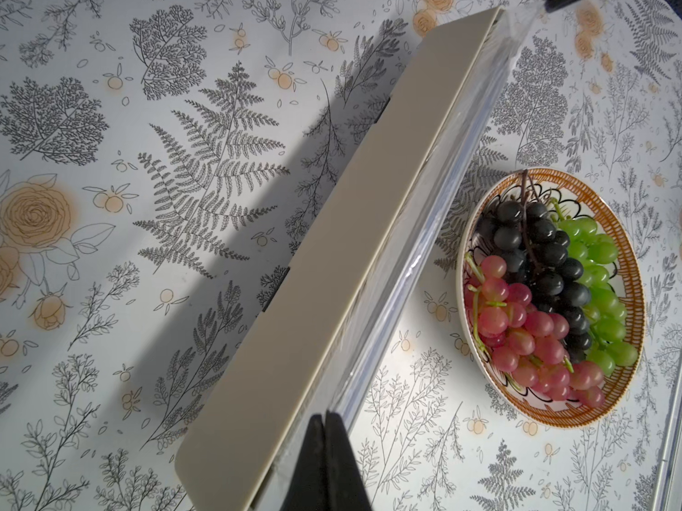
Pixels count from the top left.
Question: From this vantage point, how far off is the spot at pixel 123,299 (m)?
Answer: 0.193 m

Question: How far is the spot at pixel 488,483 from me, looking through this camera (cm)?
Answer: 27.1 cm

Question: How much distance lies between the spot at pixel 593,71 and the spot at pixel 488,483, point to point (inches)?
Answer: 17.2 in

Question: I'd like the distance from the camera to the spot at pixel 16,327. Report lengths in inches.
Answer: 6.8 in

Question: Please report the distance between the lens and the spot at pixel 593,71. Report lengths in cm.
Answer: 38.5 cm

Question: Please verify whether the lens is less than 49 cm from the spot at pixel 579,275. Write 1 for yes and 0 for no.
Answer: 1

